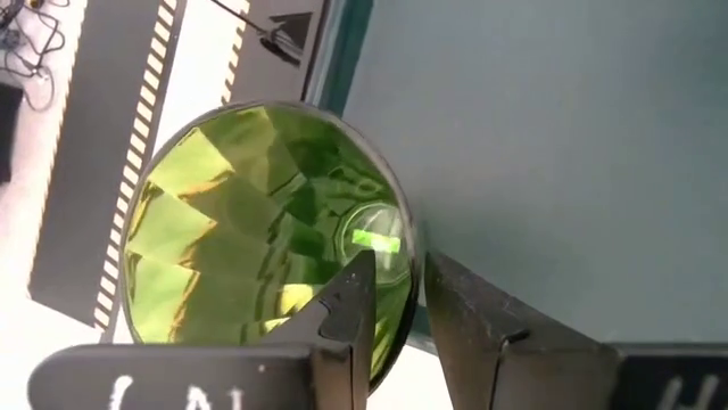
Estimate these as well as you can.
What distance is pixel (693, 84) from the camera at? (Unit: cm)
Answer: 19.8cm or so.
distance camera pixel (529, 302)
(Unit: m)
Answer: It's about 0.217m away.
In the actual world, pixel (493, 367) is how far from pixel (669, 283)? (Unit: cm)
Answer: Looks like 19.4cm.
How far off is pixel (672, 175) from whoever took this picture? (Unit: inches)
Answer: Depth: 7.8in.
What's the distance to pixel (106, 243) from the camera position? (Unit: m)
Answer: 0.349m, roughly.
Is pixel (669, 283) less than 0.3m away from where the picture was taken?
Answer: yep
